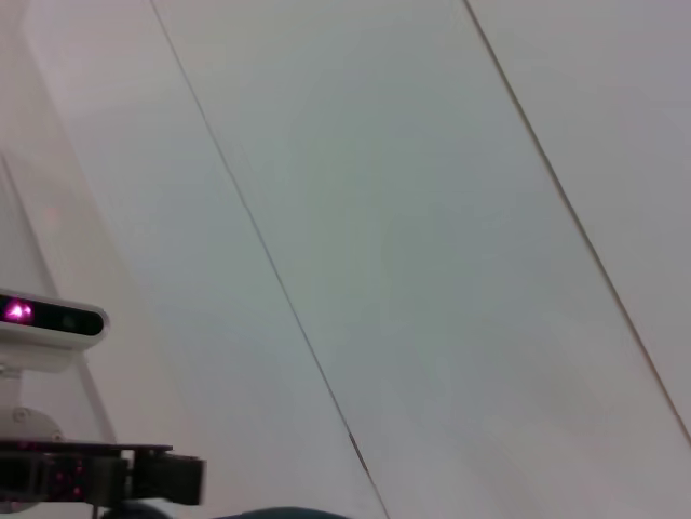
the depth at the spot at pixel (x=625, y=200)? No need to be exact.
439 millimetres
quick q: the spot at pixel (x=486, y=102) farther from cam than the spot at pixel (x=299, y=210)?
no
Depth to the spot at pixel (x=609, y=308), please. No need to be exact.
469 millimetres
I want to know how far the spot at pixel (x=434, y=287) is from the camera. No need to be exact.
583 millimetres
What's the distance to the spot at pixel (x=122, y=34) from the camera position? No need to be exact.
844 millimetres
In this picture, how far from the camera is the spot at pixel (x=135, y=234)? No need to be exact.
956 millimetres
